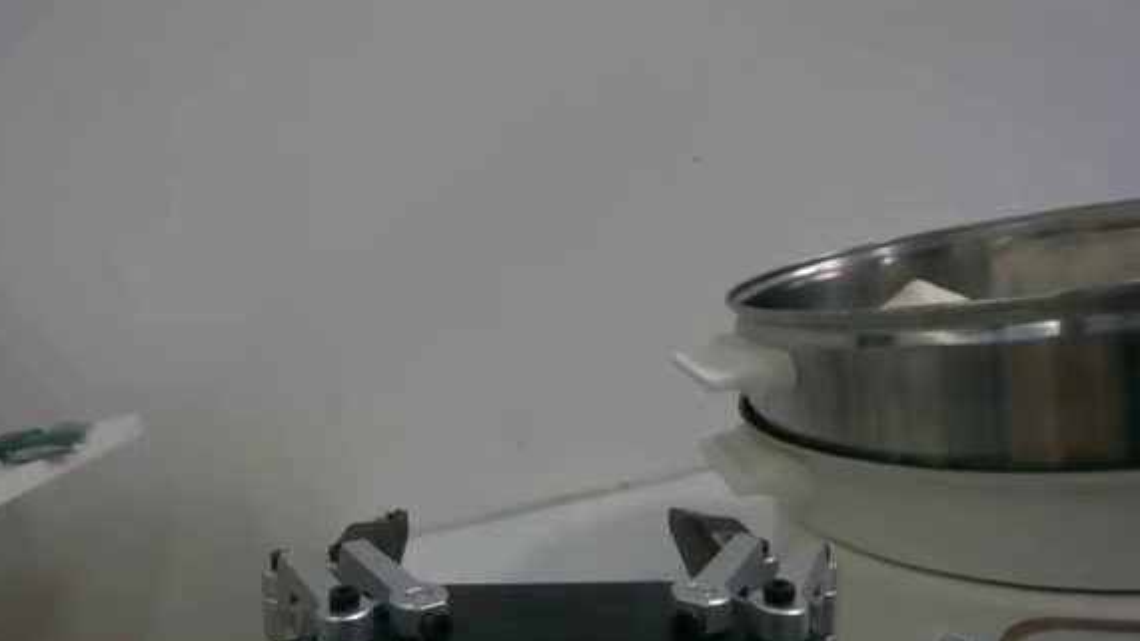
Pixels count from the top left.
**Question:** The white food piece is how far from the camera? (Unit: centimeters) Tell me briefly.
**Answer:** It's roughly 42.5 cm from the lens.

